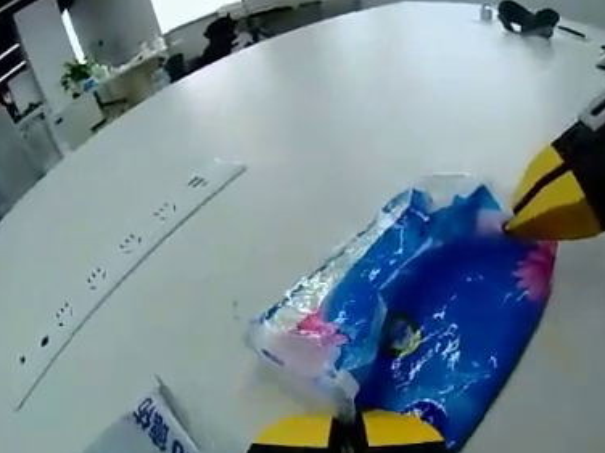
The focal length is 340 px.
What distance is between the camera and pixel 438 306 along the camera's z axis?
141mm

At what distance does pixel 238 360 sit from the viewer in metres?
0.160

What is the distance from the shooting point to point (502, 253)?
14.9cm

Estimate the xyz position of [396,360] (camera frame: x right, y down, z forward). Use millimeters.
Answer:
(38, 55, 128)

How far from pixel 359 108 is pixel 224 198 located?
0.586 feet

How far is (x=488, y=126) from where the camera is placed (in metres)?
0.275

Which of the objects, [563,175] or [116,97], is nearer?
[563,175]

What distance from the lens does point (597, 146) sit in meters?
0.107

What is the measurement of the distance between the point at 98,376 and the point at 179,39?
9.104ft

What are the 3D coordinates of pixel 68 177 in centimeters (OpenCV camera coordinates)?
(-42.1, -10.1, 50.3)

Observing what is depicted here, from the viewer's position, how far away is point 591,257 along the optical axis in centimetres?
14.6

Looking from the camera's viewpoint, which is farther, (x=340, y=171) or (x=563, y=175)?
(x=340, y=171)

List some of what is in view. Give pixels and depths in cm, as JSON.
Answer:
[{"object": "blue printed bag", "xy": [441, 323], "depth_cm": 13.6}, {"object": "white round table", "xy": [321, 97], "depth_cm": 40.4}]

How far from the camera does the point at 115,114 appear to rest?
163.66 inches

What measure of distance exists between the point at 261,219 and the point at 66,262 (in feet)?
0.716

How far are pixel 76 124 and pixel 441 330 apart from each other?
9.697ft

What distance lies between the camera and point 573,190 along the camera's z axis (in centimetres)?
11.1
